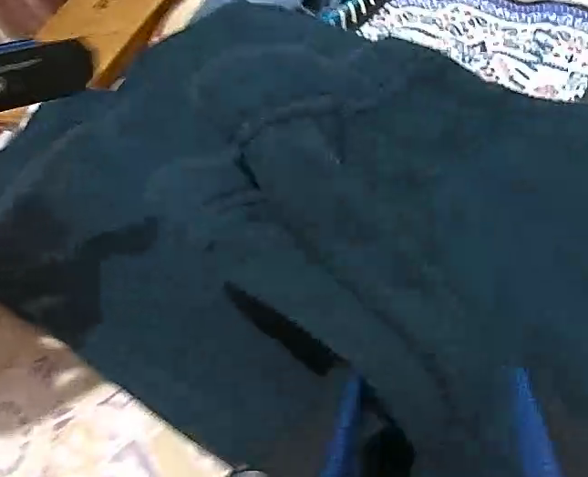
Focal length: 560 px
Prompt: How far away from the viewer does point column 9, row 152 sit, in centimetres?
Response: 50

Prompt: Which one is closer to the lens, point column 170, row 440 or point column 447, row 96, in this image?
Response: point column 170, row 440

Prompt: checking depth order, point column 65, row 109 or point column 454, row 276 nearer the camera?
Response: point column 454, row 276

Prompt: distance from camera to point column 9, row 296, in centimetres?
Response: 23

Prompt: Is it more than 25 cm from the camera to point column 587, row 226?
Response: nope

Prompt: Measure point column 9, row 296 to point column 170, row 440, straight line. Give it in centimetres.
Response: 12

